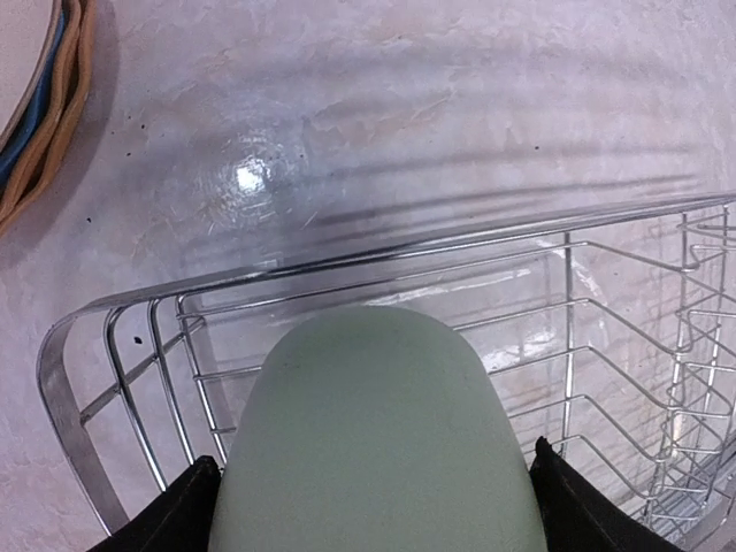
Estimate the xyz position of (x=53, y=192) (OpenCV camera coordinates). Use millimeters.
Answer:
(-169, -45, 169)

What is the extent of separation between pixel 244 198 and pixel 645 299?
0.271 metres

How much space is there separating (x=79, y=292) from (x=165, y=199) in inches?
2.82

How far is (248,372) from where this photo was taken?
0.669 ft

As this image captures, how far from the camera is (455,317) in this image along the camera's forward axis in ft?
0.719

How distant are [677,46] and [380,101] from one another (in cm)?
26.0

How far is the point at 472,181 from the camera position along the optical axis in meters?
0.208

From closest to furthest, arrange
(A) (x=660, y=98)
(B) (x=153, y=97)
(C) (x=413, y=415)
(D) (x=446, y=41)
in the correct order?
(C) (x=413, y=415), (B) (x=153, y=97), (D) (x=446, y=41), (A) (x=660, y=98)

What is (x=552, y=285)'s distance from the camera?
228 millimetres

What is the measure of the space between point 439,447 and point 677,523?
0.503 metres

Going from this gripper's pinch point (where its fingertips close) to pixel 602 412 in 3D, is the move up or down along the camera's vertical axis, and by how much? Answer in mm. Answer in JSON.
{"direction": "down", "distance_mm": 49}

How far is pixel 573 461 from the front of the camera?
0.848 ft

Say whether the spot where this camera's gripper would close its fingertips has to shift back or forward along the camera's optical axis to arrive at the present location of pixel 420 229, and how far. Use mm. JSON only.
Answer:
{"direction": "forward", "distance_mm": 113}

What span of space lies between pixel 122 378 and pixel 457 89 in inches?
8.02

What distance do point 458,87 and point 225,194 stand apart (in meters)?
0.133

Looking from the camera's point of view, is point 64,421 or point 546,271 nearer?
point 64,421

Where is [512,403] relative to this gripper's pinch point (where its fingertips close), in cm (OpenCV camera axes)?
(8.9, 2.9, 14.3)

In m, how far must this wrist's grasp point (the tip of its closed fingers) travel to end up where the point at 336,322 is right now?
0.043

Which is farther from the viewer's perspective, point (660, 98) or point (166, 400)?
point (660, 98)

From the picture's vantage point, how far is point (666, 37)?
0.713 feet

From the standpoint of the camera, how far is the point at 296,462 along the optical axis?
0.070 meters

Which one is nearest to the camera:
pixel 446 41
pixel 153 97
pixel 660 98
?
pixel 153 97

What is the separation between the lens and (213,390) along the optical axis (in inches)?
7.95

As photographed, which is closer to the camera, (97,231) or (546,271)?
(97,231)

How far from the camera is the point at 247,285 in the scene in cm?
19.7

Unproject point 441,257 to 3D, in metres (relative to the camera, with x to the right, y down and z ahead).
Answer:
(0.038, -0.010, 0.212)

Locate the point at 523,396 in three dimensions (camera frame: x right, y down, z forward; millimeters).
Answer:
(98, 75, 237)
